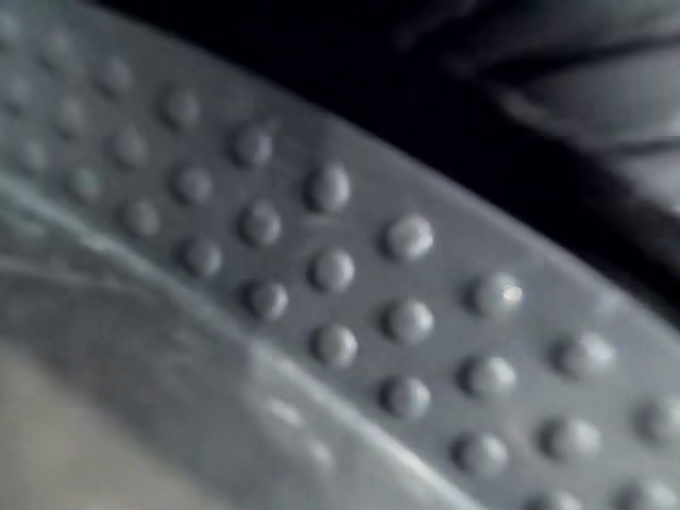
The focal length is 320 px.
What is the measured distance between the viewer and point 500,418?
9.3 cm

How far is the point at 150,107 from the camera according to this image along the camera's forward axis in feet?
0.180

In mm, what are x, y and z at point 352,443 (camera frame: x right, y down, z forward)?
(1, 35, 64)

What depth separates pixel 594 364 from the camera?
88 millimetres

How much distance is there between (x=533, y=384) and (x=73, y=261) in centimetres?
11.5

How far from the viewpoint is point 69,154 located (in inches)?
3.38

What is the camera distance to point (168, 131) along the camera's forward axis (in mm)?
77

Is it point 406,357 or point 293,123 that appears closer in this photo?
point 293,123

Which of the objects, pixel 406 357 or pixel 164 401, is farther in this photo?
pixel 406 357

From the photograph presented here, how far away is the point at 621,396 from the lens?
0.084 metres

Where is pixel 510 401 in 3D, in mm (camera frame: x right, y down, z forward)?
(46, 39, 92)

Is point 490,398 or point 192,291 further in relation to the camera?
point 490,398

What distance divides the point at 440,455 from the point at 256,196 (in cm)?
7.8

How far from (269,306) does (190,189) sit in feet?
0.197

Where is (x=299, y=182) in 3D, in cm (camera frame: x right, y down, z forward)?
(-0.8, -1.4, 5.5)

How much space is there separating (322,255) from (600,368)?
0.084m

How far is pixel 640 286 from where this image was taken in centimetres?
5.0

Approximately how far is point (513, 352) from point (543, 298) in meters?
0.024

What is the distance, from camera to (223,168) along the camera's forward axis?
9.7 cm

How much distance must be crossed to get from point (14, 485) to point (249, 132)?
0.354 ft

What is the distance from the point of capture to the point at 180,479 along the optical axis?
5.1 cm
